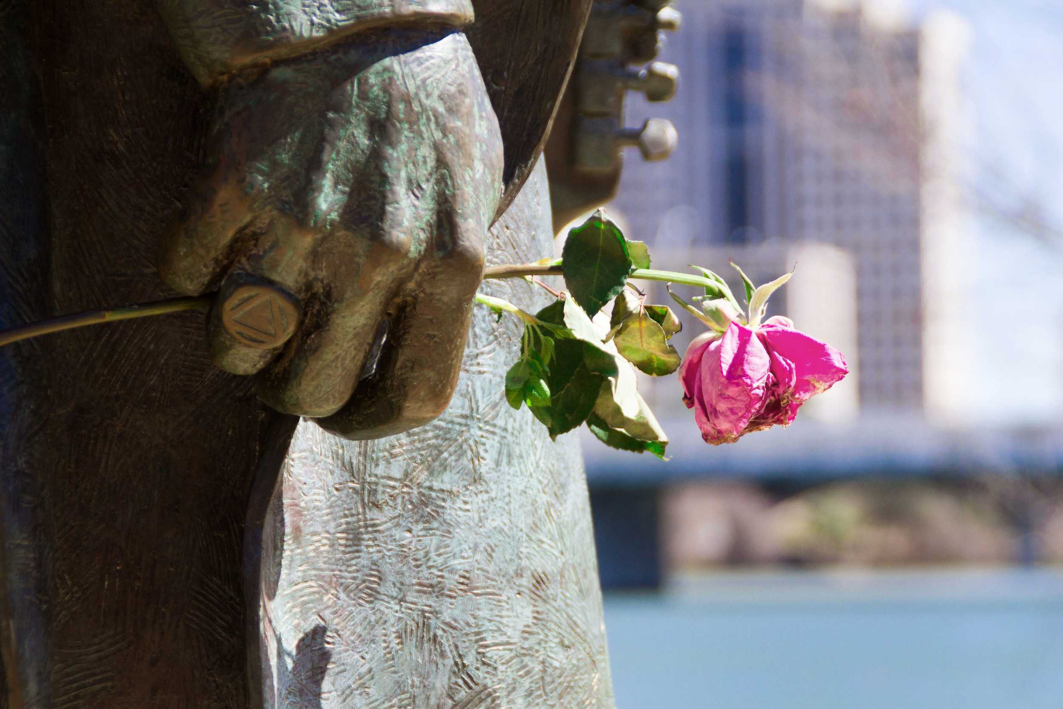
Operator: How long is the wilted rose bloom please? In m, please. Digits only.
Robot: 0.059
Operator: What is the true length of the rose petal seen at (734, 382), not its size in pixels? In m, please. Digits only.
Robot: 0.042
